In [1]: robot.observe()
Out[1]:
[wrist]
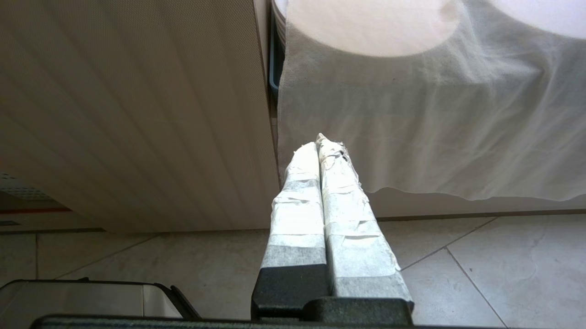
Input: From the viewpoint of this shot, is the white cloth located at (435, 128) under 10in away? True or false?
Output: false
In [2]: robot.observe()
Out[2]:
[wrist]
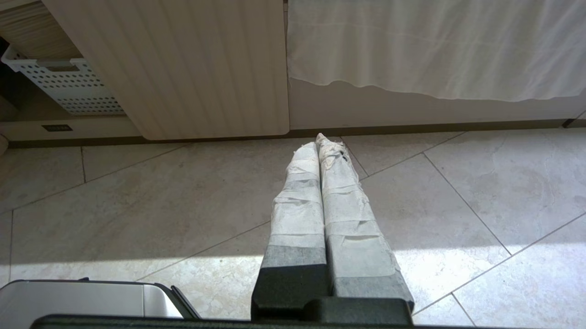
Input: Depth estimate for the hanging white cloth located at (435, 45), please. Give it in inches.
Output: Roughly 23.9in from the viewpoint.
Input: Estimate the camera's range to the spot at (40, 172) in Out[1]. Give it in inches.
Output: Close to 17.6in.
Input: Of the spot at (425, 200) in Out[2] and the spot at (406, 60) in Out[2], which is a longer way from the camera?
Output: The farther one is the spot at (425, 200) in Out[2].
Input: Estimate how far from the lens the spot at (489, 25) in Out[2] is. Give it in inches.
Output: Depth: 22.8in.
